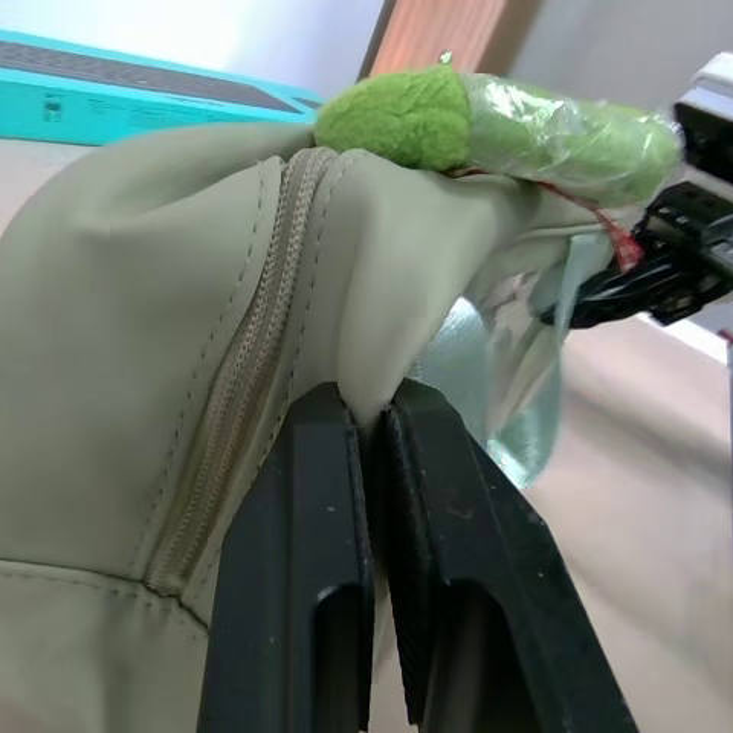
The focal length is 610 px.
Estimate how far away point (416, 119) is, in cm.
10.5
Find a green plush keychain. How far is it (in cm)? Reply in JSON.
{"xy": [439, 118], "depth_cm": 10.4}
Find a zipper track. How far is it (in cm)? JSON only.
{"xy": [242, 382], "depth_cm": 10.2}
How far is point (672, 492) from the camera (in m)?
0.368
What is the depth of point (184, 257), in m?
0.097
